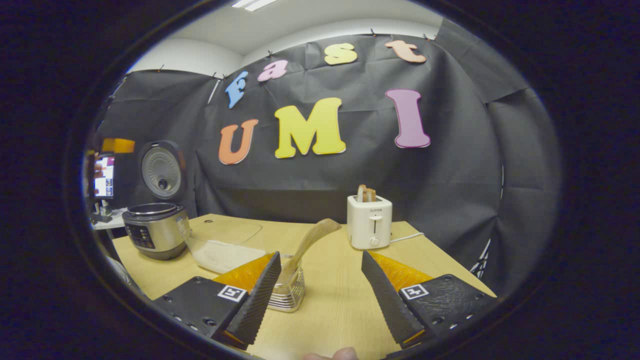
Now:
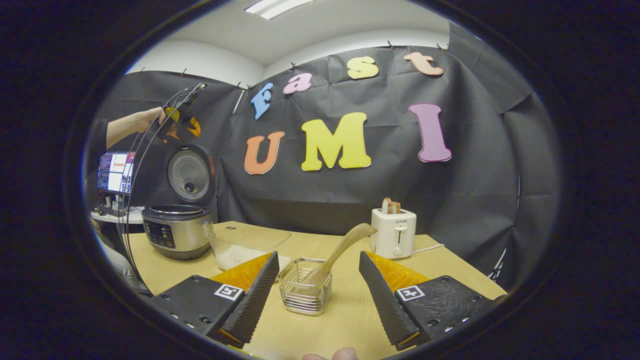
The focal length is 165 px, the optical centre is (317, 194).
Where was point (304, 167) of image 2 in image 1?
[277, 154]
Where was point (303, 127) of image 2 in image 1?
[276, 113]
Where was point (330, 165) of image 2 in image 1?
[304, 151]
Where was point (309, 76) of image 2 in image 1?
[285, 63]
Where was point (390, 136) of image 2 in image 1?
[365, 121]
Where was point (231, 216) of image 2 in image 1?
[209, 208]
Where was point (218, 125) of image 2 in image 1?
[192, 117]
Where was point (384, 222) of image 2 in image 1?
[359, 211]
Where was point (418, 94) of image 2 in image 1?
[397, 80]
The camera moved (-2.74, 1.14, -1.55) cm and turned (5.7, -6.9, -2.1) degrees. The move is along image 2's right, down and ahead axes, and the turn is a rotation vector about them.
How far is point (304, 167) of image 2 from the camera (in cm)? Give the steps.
Match in image 1: (277, 154)
Lens distortion: too large to triangulate
Depth: about 82.4 cm
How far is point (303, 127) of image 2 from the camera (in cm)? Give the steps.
Match in image 1: (276, 113)
Lens distortion: too large to triangulate
Depth: about 84.2 cm
